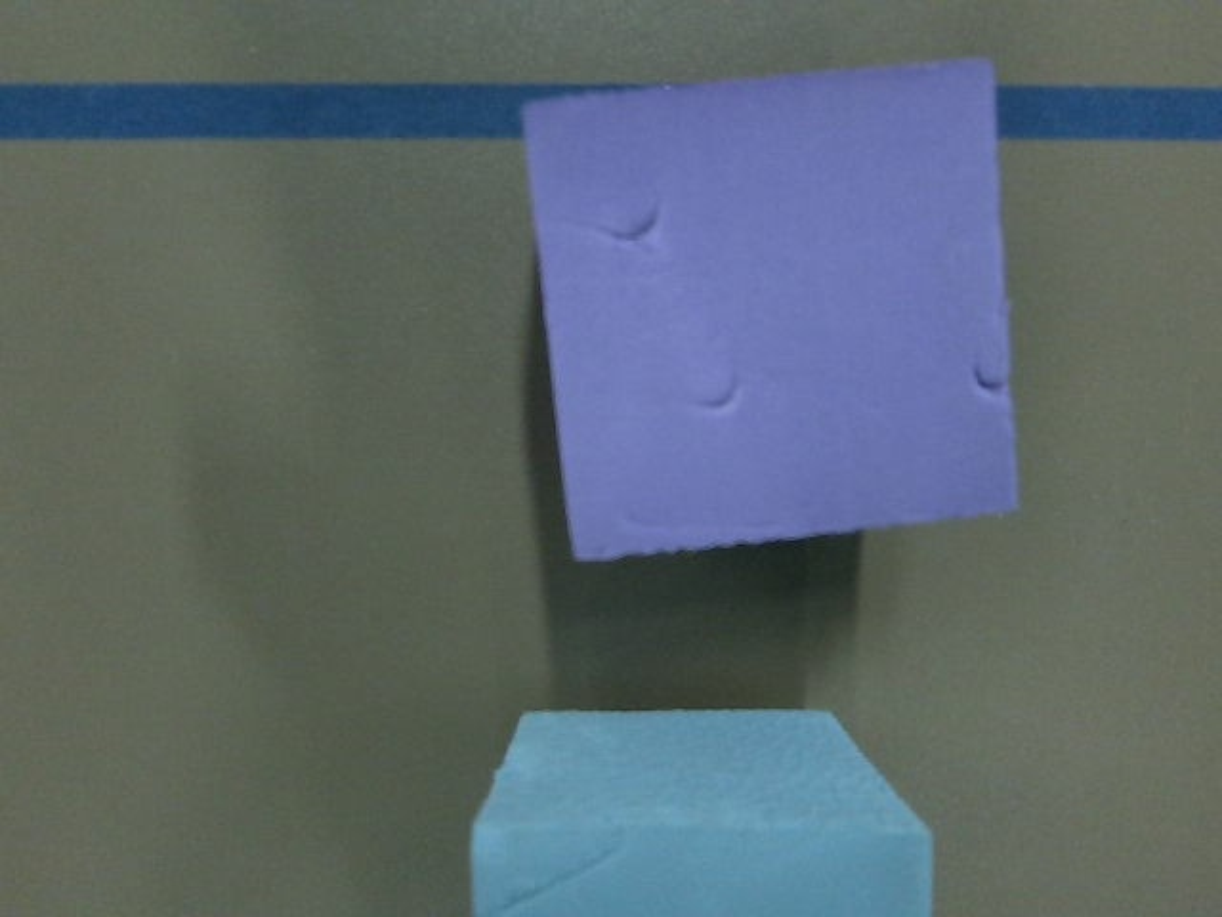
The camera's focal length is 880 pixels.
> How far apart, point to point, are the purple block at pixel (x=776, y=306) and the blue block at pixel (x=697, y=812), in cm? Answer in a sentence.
The distance separating the purple block at pixel (x=776, y=306) and the blue block at pixel (x=697, y=812) is roughly 6.7 centimeters.
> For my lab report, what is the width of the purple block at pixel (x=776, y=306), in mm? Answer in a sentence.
The real-world width of the purple block at pixel (x=776, y=306) is close to 61 millimeters.
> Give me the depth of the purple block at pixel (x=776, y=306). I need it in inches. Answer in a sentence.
The purple block at pixel (x=776, y=306) is at a depth of 4.6 inches.
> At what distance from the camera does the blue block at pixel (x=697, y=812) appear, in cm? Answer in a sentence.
The blue block at pixel (x=697, y=812) is at a depth of 11.4 centimeters.
